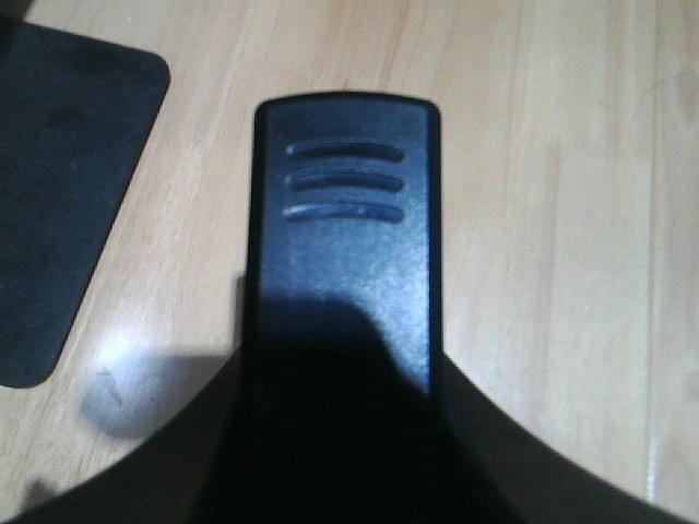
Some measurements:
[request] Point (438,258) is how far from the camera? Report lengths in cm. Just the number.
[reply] 9.1
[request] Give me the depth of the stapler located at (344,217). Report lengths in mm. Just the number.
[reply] 91
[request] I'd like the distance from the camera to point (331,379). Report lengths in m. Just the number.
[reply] 0.081
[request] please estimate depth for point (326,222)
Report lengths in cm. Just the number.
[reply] 9.0
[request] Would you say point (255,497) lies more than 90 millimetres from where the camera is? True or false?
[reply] false
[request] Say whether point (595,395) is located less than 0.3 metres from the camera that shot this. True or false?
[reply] true
